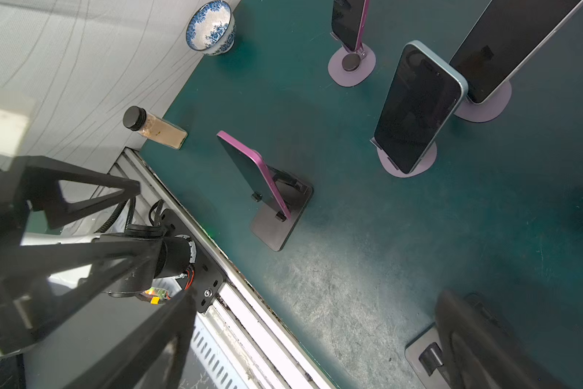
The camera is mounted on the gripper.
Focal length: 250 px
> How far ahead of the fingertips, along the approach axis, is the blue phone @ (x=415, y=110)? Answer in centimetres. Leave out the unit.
19.4
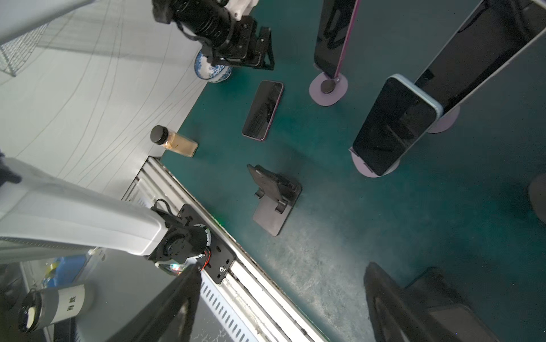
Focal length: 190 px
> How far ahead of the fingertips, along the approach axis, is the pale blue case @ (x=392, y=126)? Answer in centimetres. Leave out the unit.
18.7
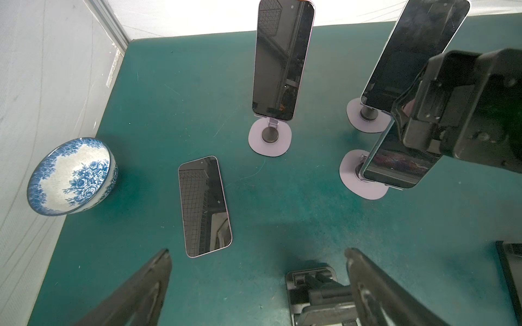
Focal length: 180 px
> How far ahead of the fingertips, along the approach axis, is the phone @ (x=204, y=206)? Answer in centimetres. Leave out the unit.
16.9
